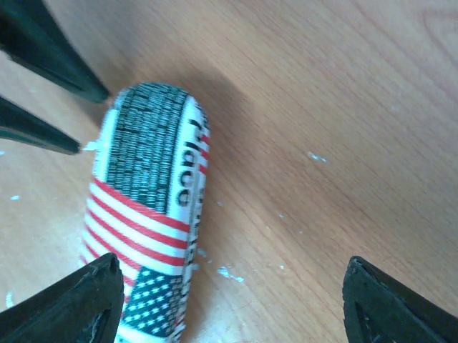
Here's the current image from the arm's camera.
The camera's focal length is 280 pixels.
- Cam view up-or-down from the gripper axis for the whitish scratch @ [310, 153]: up
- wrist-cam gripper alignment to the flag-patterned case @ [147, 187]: left: 3.9 centimetres / up: 0.8 centimetres
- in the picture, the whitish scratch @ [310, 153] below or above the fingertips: above
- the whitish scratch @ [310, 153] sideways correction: right: 4.1 centimetres
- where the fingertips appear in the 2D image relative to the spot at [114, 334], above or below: above
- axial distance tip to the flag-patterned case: 3.8 centimetres
